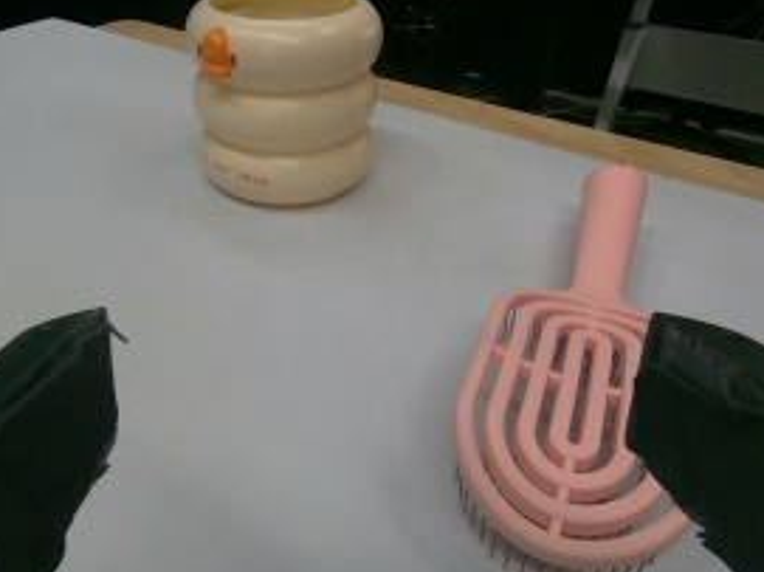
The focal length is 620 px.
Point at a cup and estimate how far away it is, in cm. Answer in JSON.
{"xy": [283, 88], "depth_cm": 29.9}
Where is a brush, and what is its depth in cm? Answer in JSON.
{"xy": [562, 409], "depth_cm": 19.1}
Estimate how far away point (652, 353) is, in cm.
8.6
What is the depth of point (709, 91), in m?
1.438
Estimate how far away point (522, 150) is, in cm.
40.7
